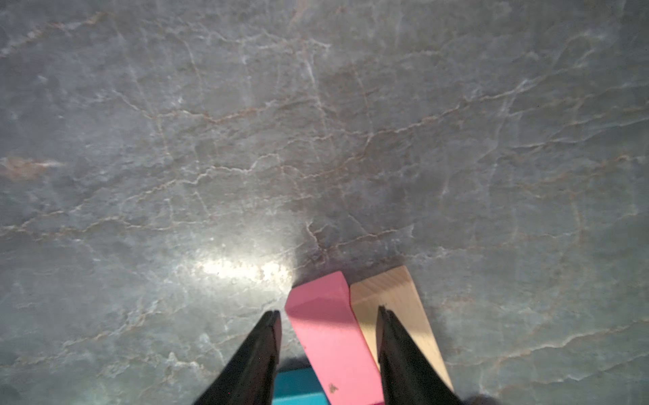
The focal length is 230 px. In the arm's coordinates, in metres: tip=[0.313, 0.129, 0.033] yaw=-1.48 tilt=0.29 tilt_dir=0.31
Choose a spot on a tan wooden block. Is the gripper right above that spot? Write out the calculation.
Tan wooden block: at (390, 291)
Going straight down, the gripper lands at: (327, 322)
Error right in the picture ≈ 0.027 m
Error up in the picture ≈ 0.012 m
Picture right, in the arm's axes = (cos(yaw), sin(yaw)) = (cos(-1.48), sin(-1.48)) = (0.091, -0.996)
Picture up, in the arm's axes = (-sin(yaw), cos(yaw)) = (0.996, 0.091)
Move = error right · picture right + error up · picture up = 0.027 · (0.091, -0.996) + 0.012 · (0.996, 0.091) = (0.014, -0.026) m
New position = tip + move = (0.313, 0.129) + (0.014, -0.026) = (0.327, 0.103) m
Length of the move = √(0.014² + (-0.026)²) = 0.030 m
Lined up (within 0.02 m)? 0.030 ≥ 0.02, so no
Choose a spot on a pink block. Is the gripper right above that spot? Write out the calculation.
Pink block: at (326, 336)
Going straight down, the gripper lands at: (327, 322)
Error right in the picture ≈ -0.001 m
Error up in the picture ≈ -0.006 m
Picture right, in the arm's axes = (cos(yaw), sin(yaw)) = (cos(-1.48), sin(-1.48)) = (0.091, -0.996)
Picture up, in the arm's axes = (-sin(yaw), cos(yaw)) = (0.996, 0.091)
Move = error right · picture right + error up · picture up = -0.001 · (0.091, -0.996) + (-0.006) · (0.996, 0.091) = (-0.006, 0.000) m
New position = tip + move = (0.313, 0.129) + (-0.006, 0.000) = (0.307, 0.129) m
Length of the move = √((-0.006)² + 0.000²) = 0.006 m
Lined up (within 0.02 m)? 0.006 < 0.02, so yes
